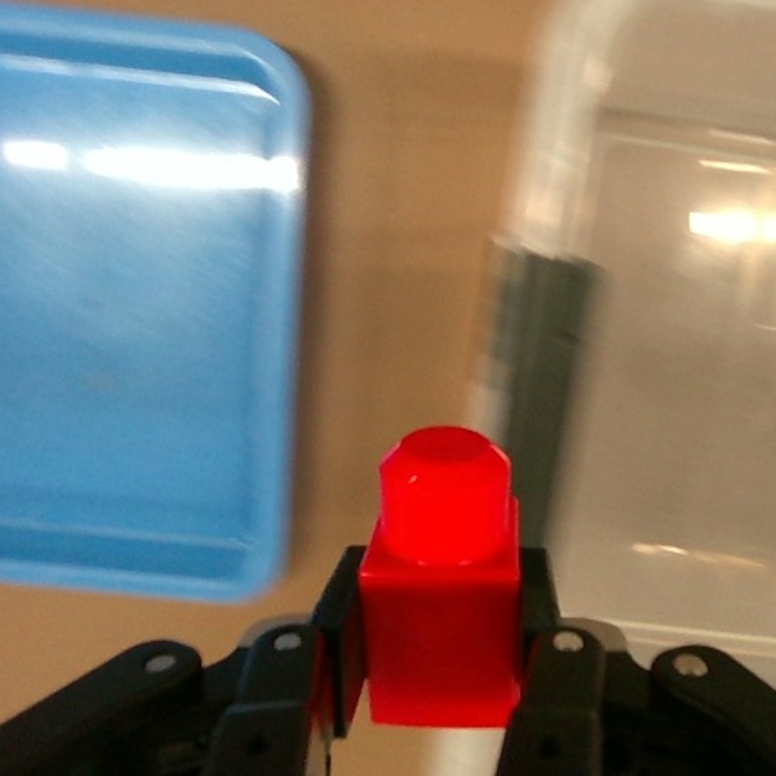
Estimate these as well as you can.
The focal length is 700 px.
point-to-point distance the black latch at (537,335)–the block at (440,587): 13.1 cm
the block at (440,587) aperture needed: 3.1 cm
depth reading for the block at (440,587): 13.3 cm
the block at (440,587) span: 6.1 cm
